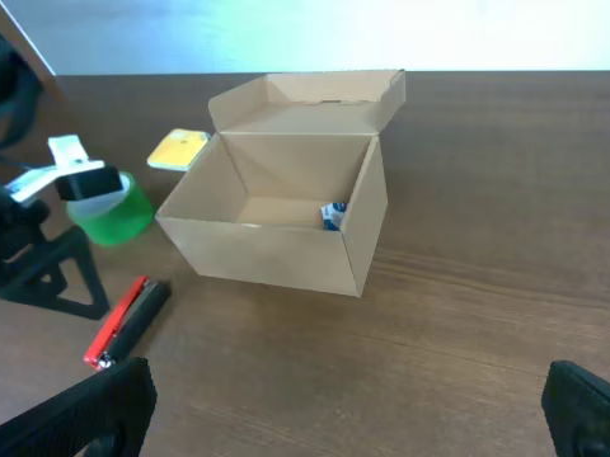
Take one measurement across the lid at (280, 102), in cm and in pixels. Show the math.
Real size ≈ 22.8 cm
Edges: (209, 102), (403, 102)
Size in pixels = 403 - 209 = 194 px
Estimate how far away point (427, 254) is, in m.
0.43
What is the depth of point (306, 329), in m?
0.40
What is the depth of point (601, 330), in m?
0.35
